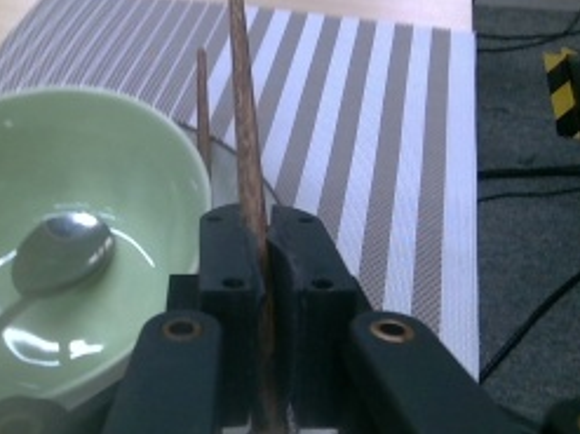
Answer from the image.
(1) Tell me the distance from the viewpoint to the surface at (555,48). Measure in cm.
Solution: Approx. 140 cm.
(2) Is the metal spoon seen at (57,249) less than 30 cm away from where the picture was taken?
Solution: Yes.
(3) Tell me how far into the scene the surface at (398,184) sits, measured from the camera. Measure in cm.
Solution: Approx. 26 cm.
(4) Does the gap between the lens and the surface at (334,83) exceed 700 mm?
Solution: No.
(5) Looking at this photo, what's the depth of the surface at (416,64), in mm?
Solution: Approx. 315 mm.
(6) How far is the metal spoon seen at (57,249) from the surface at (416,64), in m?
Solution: Approx. 0.23 m.
